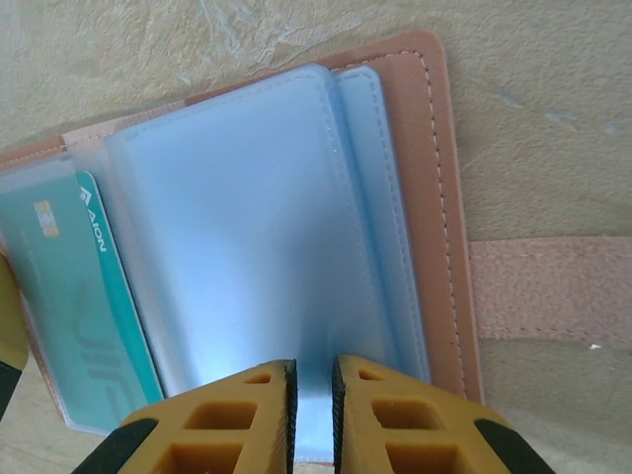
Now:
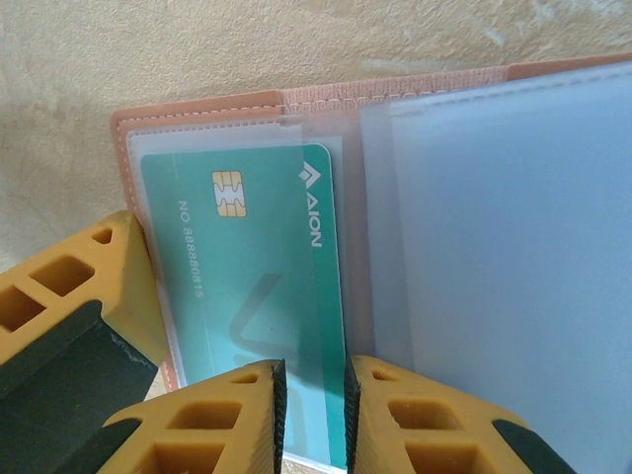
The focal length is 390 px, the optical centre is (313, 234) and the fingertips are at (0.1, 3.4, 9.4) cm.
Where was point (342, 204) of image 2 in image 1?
[111, 214]
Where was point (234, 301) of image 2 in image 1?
[69, 307]
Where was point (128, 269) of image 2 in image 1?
out of view
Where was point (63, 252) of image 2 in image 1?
out of view
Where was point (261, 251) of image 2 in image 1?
[73, 262]
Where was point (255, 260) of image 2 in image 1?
[72, 270]
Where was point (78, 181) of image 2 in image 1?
out of view
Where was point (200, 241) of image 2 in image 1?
[39, 260]
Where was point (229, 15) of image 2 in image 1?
[29, 84]
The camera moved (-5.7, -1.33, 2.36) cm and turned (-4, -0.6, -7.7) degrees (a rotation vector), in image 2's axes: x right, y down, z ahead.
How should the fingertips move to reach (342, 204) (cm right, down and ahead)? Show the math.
Same point in image 1: (111, 214)
Lens distortion: small
Without the rotation = (111, 214) rotated by (4, 0.6, 7.7) degrees = (121, 160)
Parallax in x = 121 - 342 = -221 px
Pixels from centre = 121 - 313 = -192 px
Depth = (focal length · move right - pixels from centre · move ahead) / parallax = (390 · (-5.7) - (-192) · 2.36) / (-221) = (-2223 - (-453.12)) / (-221) = -1769.88 / (-221) = 8.0 cm
Right of the camera = (x - centre x) · depth / focal length = (342 - 313) · 8.0 / 390 = 0.6 cm
Down from the camera = (y - centre y) · depth / focal length = (204 - 234) · 8.0 / 390 = -0.6 cm
Offset = (right, down, depth) - fingertips = (0.6, -0.6, 8.0) - (0.1, 3.4, 9.4) = (0.5, -4.0, -1.4) cm
Between the fingers? no
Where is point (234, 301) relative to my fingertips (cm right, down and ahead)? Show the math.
Same point in image 1: (69, 307)
Lens distortion: small
Without the rotation = (69, 307) rotated by (4, 0.6, 7.7) degrees = (71, 246)
Parallax in x = 71 - 234 = -163 px
Pixels from centre = 71 - 313 = -242 px
Depth = (focal length · move right - pixels from centre · move ahead) / parallax = (390 · (-5.7) - (-242) · 2.36) / (-163) = (-2223 - (-571.12)) / (-163) = -1651.88 / (-163) = 10.1 cm
Right of the camera = (x - centre x) · depth / focal length = (234 - 313) · 10.1 / 390 = -2.0 cm
Down from the camera = (y - centre y) · depth / focal length = (301 - 234) · 10.1 / 390 = 1.7 cm
Offset = (right, down, depth) - fingertips = (-2.0, 1.7, 10.1) - (0.1, 3.4, 9.4) = (-2.1, -1.7, 0.7) cm
Between the fingers? maybe
